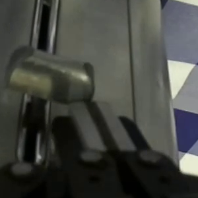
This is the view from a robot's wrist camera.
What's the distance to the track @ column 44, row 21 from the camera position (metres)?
The camera is 0.207 m from the track @ column 44, row 21.
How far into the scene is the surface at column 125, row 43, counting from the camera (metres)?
It's 0.216 m away.
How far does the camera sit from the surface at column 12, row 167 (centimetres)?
It's about 11.8 cm away.
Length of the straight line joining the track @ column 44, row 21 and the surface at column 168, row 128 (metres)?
Best guess: 0.068 m.
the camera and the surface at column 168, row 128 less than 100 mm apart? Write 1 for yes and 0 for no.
0
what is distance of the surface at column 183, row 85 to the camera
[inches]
Around 13.8 in.
